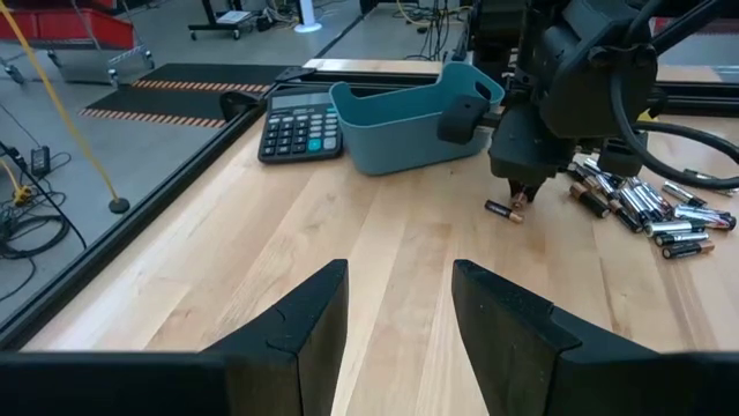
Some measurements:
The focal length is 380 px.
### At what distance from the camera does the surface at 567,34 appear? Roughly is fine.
about 24 centimeters

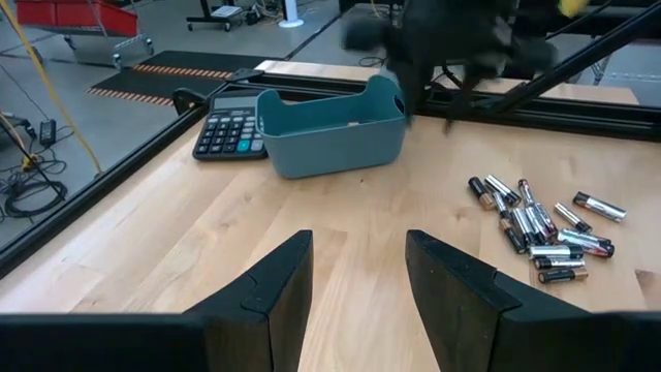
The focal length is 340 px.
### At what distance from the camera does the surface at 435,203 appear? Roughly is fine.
about 41 centimeters

